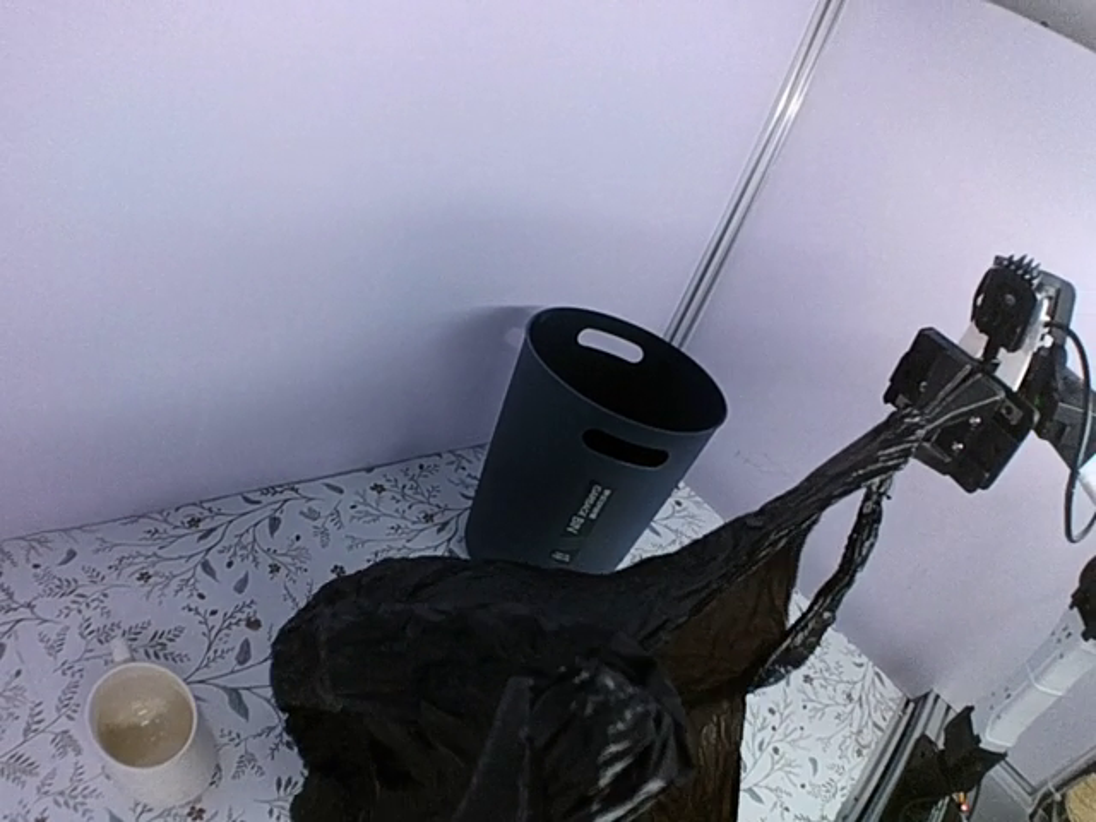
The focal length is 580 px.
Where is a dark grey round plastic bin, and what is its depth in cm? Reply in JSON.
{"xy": [600, 432], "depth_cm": 51.0}
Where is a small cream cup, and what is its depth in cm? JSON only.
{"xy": [146, 726], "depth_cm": 34.2}
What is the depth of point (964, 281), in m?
0.657
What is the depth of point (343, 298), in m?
0.561
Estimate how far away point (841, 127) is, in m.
0.747
